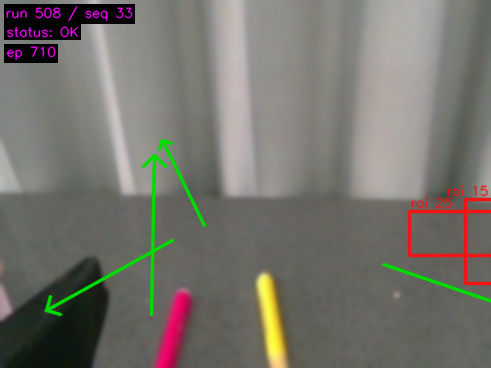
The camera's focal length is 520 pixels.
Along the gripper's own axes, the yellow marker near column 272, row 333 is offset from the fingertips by 5mm left, 283mm down and 235mm forward.
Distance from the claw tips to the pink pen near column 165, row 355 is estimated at 368mm.
